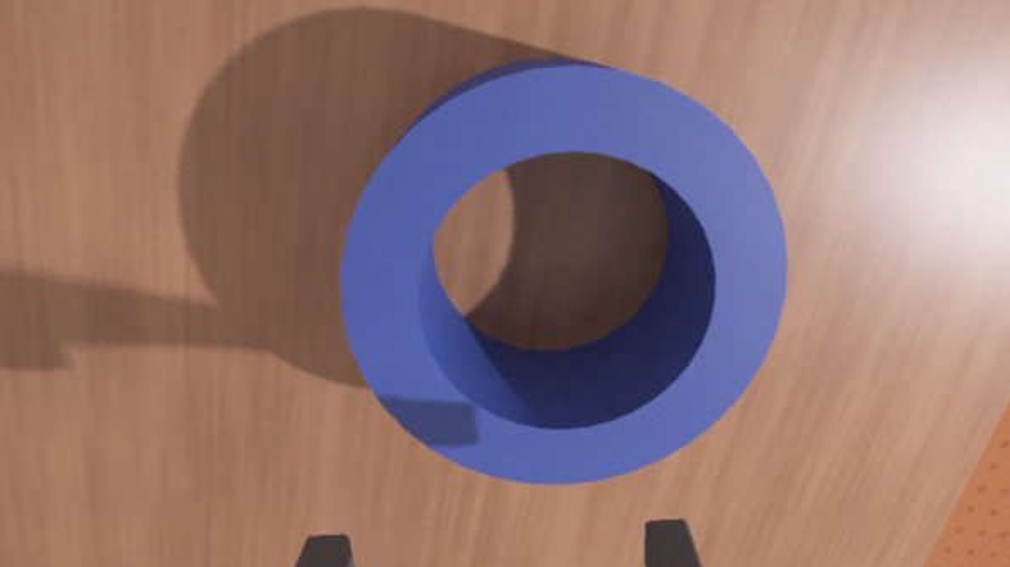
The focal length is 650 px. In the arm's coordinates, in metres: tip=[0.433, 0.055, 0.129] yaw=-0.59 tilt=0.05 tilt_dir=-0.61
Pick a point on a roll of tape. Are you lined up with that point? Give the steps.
Roll of tape: pixel (613, 376)
Going straight down, the gripper lands at: (496, 446)
Offset right in the image ≈ 0.036 m
Offset up in the image ≈ 0.007 m
Image right, in the arm's axes = (cos(yaw), sin(yaw)) = (cos(-0.59), sin(-0.59)) = (0.831, -0.556)
Image up, in the arm's axes = (-sin(yaw), cos(yaw)) = (0.556, 0.831)
Move = offset right × image right + offset up × image up = 0.036 × (0.831, -0.556) + 0.007 × (0.556, 0.831) = (0.034, -0.014) m
Goal = tip + move = (0.433, 0.055) + (0.034, -0.014) = (0.467, 0.041) m
Distance to move = √(0.034² + (-0.014)²) = 0.037 m
Lined up (within 0.02 m)? 0.037 ≥ 0.02, so no
